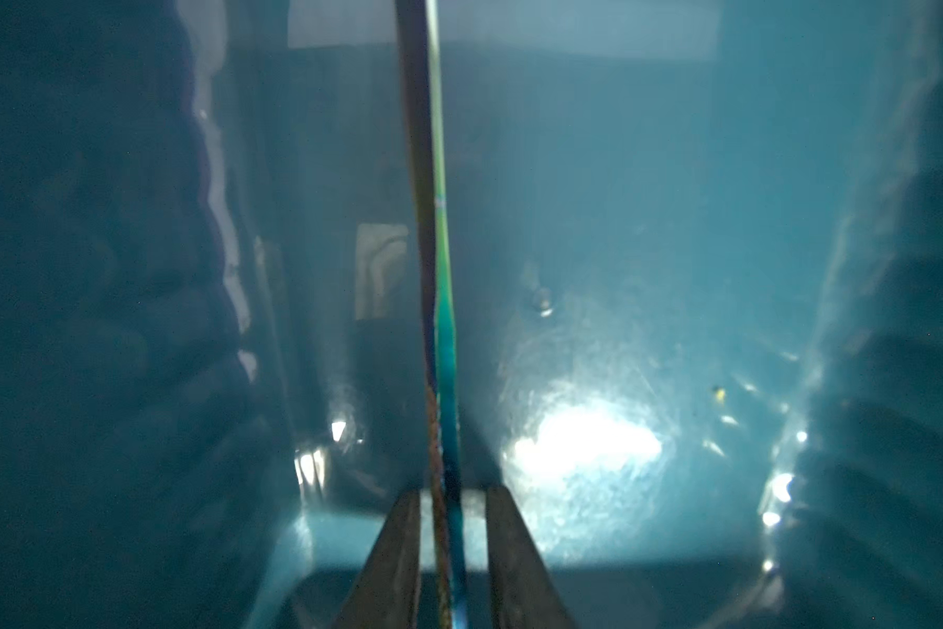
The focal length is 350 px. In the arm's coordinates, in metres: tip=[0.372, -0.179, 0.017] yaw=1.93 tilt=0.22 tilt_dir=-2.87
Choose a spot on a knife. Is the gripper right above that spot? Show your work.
Knife: at (440, 273)
Spot straight below the gripper: (443, 513)
Offset right in the image ~ 0.000 m
Offset up in the image ~ 0.061 m
Image right, in the arm's axes = (cos(yaw), sin(yaw)) = (cos(1.93), sin(1.93)) = (-0.352, 0.936)
Image up, in the arm's axes = (-sin(yaw), cos(yaw)) = (-0.936, -0.352)
Move = offset right * image right + offset up * image up = 0.000 * (-0.352, 0.936) + 0.061 * (-0.936, -0.352) = (-0.057, -0.021) m
Target = tip + move = (0.372, -0.179) + (-0.057, -0.021) = (0.315, -0.200) m
Length of the move = sqrt((-0.057)**2 + (-0.021)**2) = 0.061 m
Lined up (within 0.02 m)? 0.061 >= 0.02, so no
